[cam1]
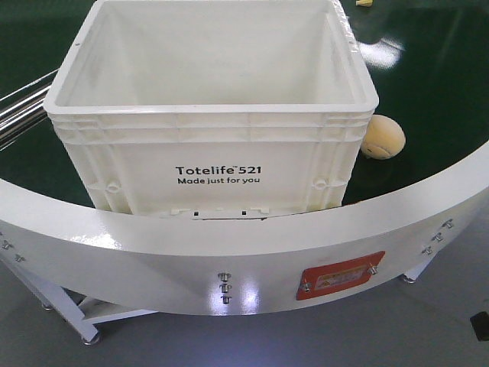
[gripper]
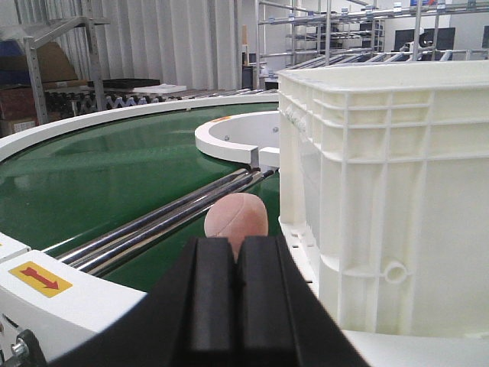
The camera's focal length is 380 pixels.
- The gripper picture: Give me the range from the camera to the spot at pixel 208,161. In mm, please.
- approx. 904 mm
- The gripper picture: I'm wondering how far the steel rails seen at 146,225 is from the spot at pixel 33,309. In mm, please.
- approx. 258 mm
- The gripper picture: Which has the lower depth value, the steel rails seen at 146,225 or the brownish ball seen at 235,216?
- the brownish ball
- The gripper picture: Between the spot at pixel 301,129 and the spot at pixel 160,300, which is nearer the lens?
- the spot at pixel 160,300
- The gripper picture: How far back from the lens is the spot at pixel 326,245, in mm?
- approx. 311 mm
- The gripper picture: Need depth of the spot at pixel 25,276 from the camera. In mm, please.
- approx. 404 mm
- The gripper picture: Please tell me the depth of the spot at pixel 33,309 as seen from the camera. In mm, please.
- approx. 359 mm
